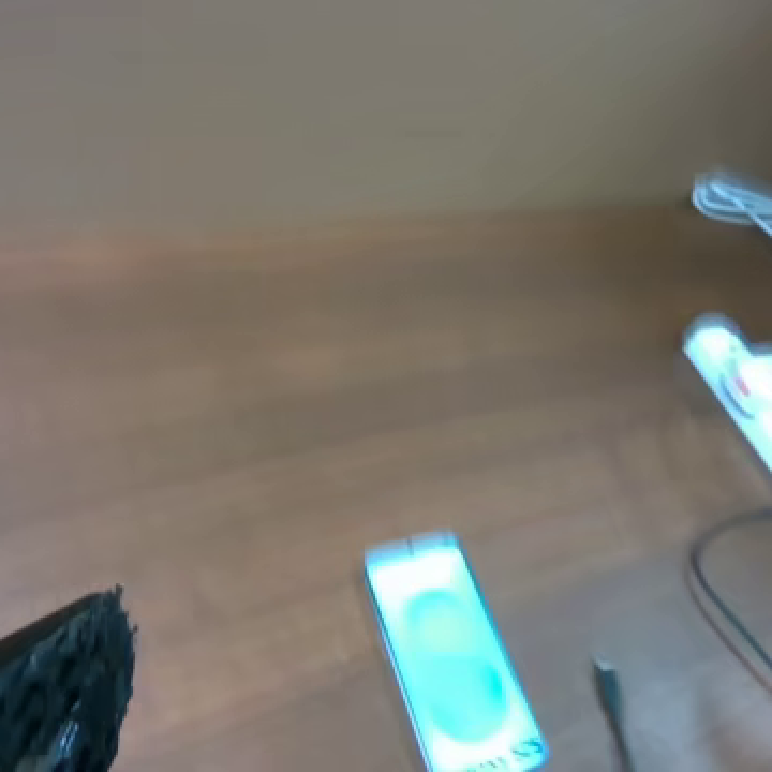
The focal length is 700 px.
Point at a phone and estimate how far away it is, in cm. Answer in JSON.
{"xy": [474, 725], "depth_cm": 40.9}
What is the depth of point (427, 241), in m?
0.668
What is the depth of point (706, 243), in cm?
83.3
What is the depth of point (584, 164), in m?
0.751
